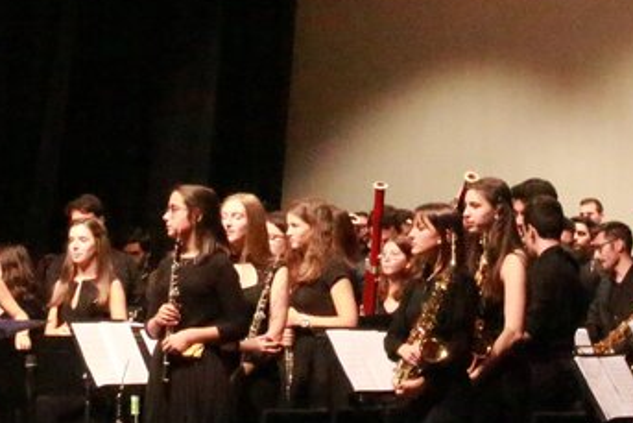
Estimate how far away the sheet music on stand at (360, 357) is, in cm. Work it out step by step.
Edge pixels: (325, 332), (394, 391)
Physical size ≈ 34.5 cm
Apparent size = √((394 - 325)² + (391 - 332)²) = 91 px
Focal length ≈ 2110 px
Distance from the camera = focal length × physical size / apparent size = 2110 × 34.5 / 91 = 799.9 cm
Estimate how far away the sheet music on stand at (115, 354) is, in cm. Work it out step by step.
Edge pixels: (78, 349), (151, 349)
Physical size ≈ 28.3 cm
Apparent size = 151 - 78 = 73 px
Distance from the camera = focal length × physical size / apparent size = 2110 × 28.3 / 73 = 818.0 cm
